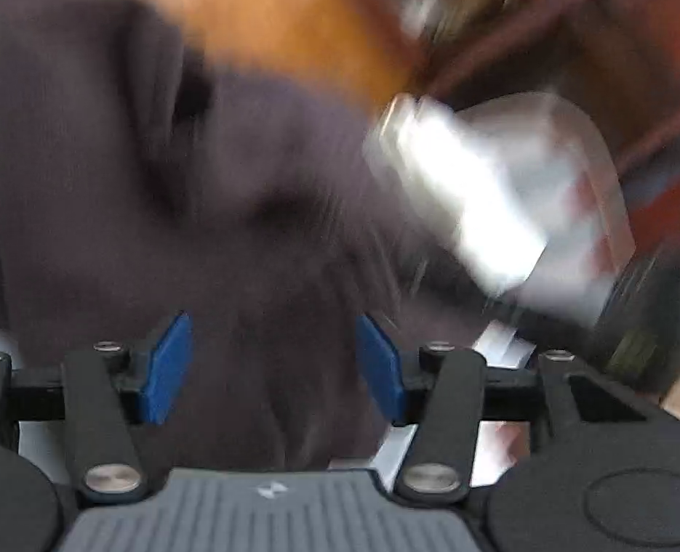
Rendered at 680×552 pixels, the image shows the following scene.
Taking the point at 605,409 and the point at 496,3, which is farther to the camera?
the point at 496,3

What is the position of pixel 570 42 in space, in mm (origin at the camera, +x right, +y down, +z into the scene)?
(531, -497, 1046)

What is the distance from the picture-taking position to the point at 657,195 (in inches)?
38.53

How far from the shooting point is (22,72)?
201 mm

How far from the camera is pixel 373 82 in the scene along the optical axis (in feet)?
3.303

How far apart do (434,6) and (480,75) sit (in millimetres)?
392

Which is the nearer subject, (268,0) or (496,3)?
(268,0)

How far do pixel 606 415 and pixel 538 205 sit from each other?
940 mm

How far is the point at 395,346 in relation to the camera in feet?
0.400

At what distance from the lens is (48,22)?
0.216 m

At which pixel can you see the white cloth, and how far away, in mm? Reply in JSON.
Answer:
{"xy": [467, 182], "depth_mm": 782}

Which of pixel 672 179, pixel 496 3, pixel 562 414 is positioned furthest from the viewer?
pixel 496 3

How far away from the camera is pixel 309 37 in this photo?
837 millimetres

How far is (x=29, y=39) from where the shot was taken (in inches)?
8.13

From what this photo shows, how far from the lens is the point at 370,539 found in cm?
5.7

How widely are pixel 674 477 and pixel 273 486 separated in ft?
0.179

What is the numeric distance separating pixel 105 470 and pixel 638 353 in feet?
0.827

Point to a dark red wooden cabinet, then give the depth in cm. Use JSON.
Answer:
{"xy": [662, 0], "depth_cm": 82.4}

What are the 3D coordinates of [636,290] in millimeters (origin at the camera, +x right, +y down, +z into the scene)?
(153, 12, 248)
